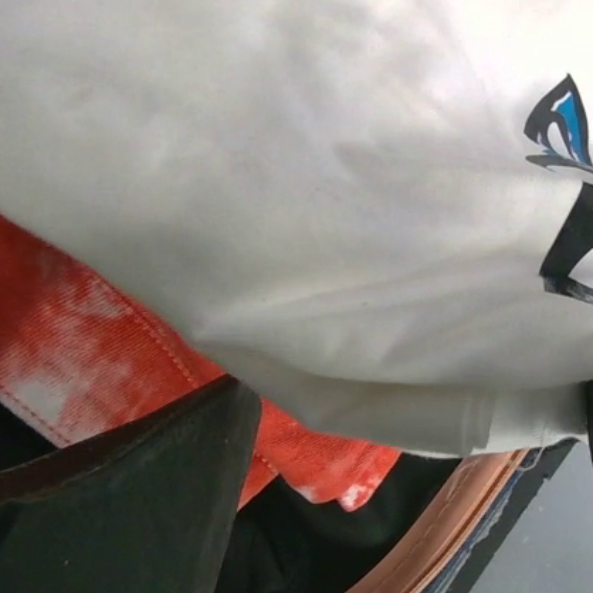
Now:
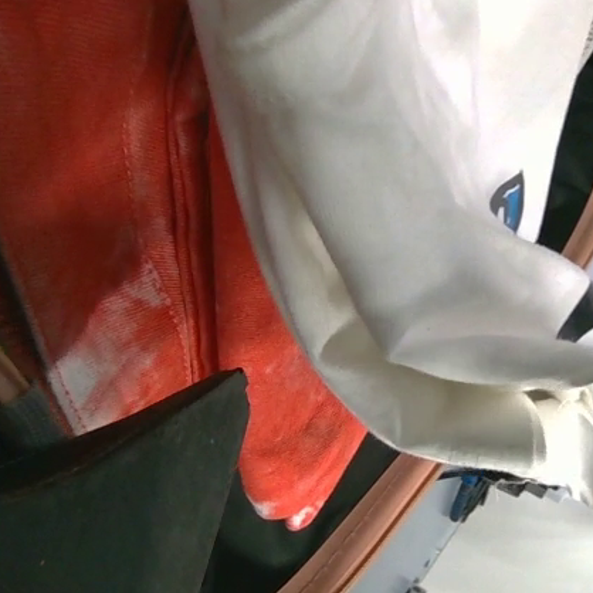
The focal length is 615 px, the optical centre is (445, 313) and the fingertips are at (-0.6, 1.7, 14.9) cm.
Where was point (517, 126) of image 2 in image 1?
[538, 19]
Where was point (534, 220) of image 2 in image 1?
out of view
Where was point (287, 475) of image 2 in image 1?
[314, 459]
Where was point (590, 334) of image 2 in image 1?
out of view
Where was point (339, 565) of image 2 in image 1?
[434, 538]
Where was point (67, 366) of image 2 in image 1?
[22, 390]
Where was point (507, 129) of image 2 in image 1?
[523, 23]
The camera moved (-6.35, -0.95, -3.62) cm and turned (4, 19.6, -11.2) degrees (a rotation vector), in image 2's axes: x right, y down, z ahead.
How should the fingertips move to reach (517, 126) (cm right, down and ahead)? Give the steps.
In image 1: (538, 19)
Lens distortion: small
Without the rotation = (538, 19) rotated by (-4, -19.6, 11.2) degrees = (377, 74)
Parallax in x = 377 - 517 = -140 px
Pixels from centre = 377 - 445 = -68 px
Depth = (focal length * move right - pixels from centre * move ahead) / parallax = (615 * (-6.35) - (-68) * (-3.62)) / (-140) = (-3905.25 - 246.16) / (-140) = -4151.41 / (-140) = 29.7 cm
Right of the camera = (x - centre x) * depth / focal length = (517 - 445) * 29.7 / 615 = 3.5 cm
Down from the camera = (y - centre y) * depth / focal length = (126 - 313) * 29.7 / 615 = -9.0 cm
Offset = (right, down, depth) - fingertips = (3.5, -9.0, 29.7) - (-0.6, 1.7, 14.9) = (4.1, -10.7, 14.8) cm
Between the fingers? no
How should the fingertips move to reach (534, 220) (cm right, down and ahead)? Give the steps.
In image 1: out of view, so can't triangulate
Estimated depth ~ 35.5 cm
Right of the camera = (x - centre x) * depth / focal length = (534 - 445) * 35.5 / 615 = 5.1 cm
Down from the camera = (y - centre y) * depth / focal length = (220 - 313) * 35.5 / 615 = -5.4 cm
Offset = (right, down, depth) - fingertips = (5.1, -5.4, 35.5) - (-0.6, 1.7, 14.9) = (5.7, -7.1, 20.6) cm
Between the fingers? no
